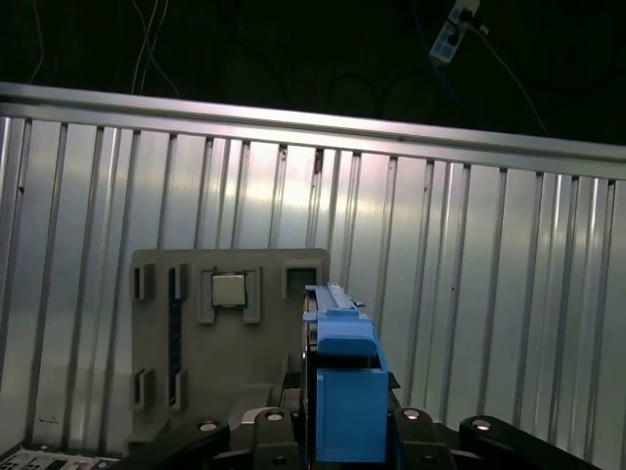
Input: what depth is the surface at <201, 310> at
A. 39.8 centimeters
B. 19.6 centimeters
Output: A
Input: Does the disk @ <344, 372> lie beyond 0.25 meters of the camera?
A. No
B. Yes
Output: A
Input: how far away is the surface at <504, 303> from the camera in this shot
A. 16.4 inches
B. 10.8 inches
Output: A
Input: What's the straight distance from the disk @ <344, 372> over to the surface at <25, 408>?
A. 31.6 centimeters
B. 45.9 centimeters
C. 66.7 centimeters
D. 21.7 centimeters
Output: B
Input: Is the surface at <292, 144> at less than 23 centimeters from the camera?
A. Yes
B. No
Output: B
